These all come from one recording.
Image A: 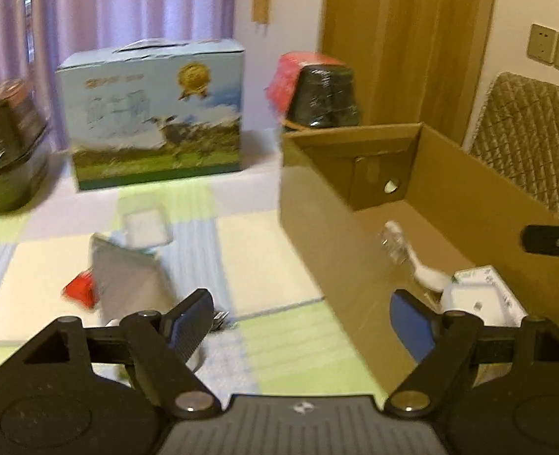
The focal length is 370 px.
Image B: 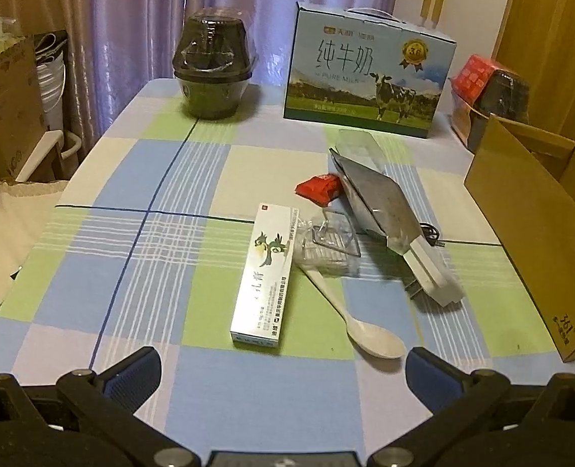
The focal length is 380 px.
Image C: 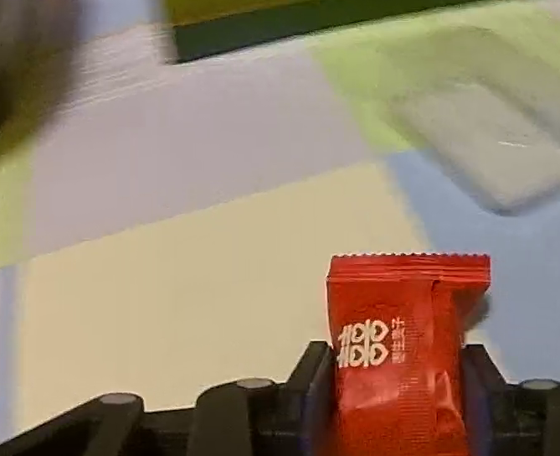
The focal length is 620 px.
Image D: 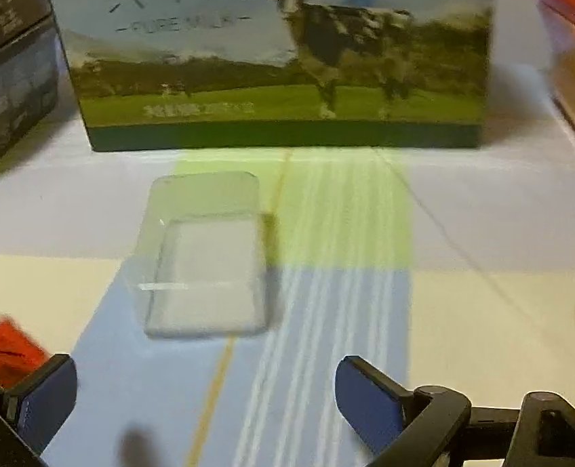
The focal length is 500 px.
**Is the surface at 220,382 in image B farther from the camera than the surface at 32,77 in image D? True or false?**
False.

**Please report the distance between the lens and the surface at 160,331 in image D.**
About 21.6 cm.

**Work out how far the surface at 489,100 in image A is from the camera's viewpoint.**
About 77.0 cm.

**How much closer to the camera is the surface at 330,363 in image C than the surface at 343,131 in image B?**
44.4 cm.

